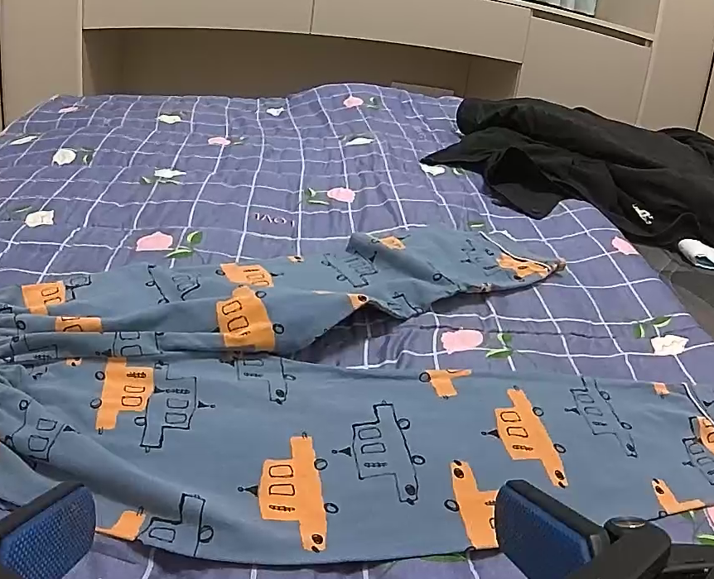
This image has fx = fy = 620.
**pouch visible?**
No

